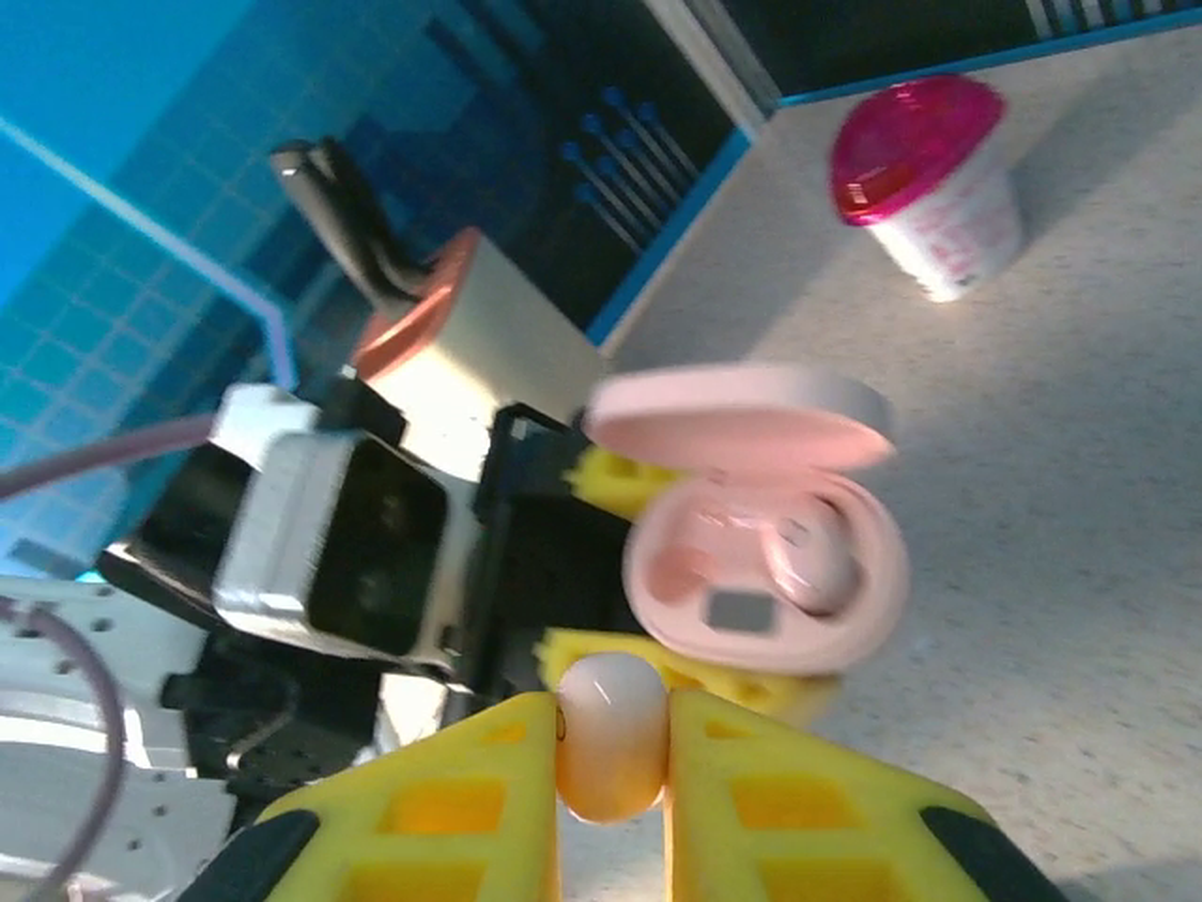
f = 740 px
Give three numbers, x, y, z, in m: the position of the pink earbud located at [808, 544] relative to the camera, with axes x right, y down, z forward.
(0.038, 0.016, 0.136)
